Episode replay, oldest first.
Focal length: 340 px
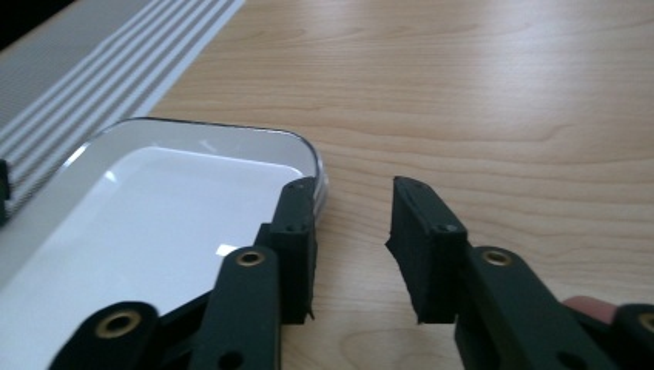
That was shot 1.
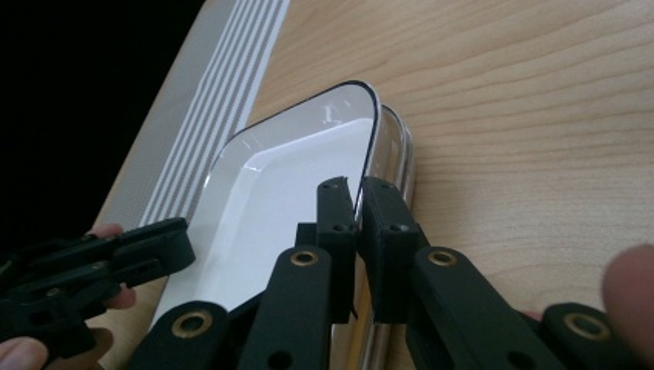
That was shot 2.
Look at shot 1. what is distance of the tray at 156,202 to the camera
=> around 18.7 cm
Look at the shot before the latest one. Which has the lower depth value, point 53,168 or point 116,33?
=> point 53,168
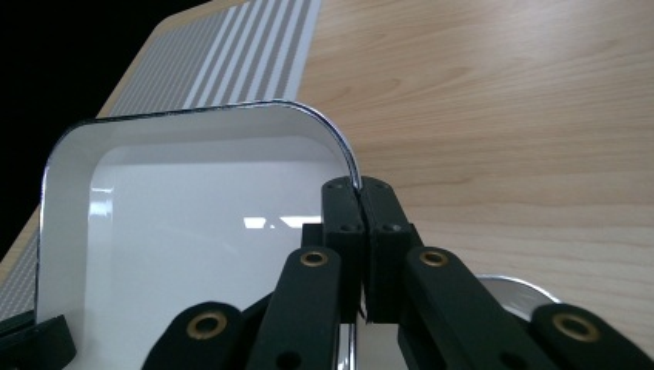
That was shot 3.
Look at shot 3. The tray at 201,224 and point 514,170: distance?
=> around 17.3 cm
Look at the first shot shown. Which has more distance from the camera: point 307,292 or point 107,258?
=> point 107,258
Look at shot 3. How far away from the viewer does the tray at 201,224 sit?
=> around 16.3 cm
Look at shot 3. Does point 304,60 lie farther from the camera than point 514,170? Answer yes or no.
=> yes
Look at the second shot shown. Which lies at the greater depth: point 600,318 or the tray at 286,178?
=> the tray at 286,178
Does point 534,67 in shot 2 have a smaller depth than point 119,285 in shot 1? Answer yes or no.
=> yes
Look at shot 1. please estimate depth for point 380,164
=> around 17.7 cm
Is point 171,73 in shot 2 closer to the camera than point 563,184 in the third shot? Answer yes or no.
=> no
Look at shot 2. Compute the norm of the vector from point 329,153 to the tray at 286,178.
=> around 3.5 cm
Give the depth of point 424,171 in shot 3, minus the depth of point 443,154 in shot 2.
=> 6.3 cm
